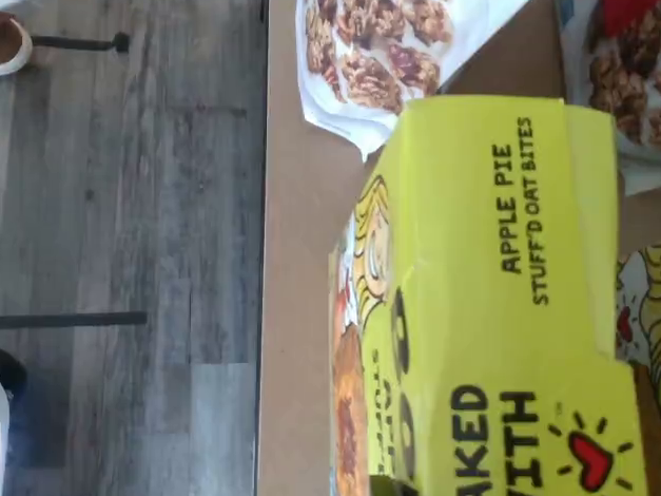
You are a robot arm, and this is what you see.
In three-dimensional space, how far apart are the tan board at (297, 259) and point (7, 122)? Use inches. A rough figure will do.
=> 37
Please determine how far apart point (619, 59) and point (58, 357) are. Use inches. A rough figure will do.
=> 35
Which object, point (136, 197) or point (459, 43), has more distance to the camera?
=> point (136, 197)
What's the distance from my viewpoint to the tan board at (297, 259)? Use inches. A rough figure will do.
=> 11
More than 32 in between the camera and point (7, 122)? Reply YES or NO.
=> YES.
does point (557, 64) sit closer to the lens than point (619, 59) does
Reply YES or NO.
=> NO.
